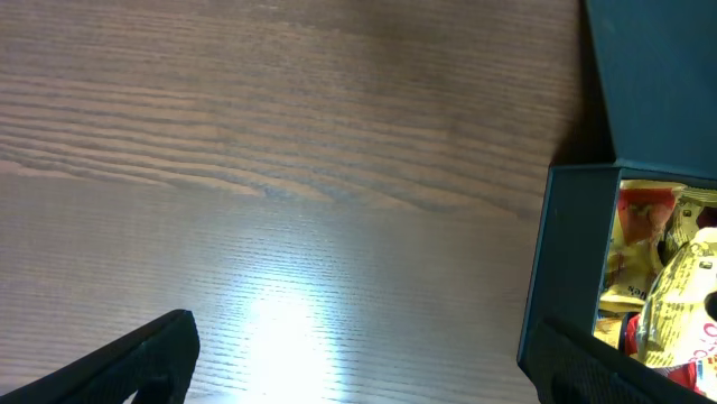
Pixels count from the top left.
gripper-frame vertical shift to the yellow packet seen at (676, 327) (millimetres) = down: 121
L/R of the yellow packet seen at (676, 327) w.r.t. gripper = right
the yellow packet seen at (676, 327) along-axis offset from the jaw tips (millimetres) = 122
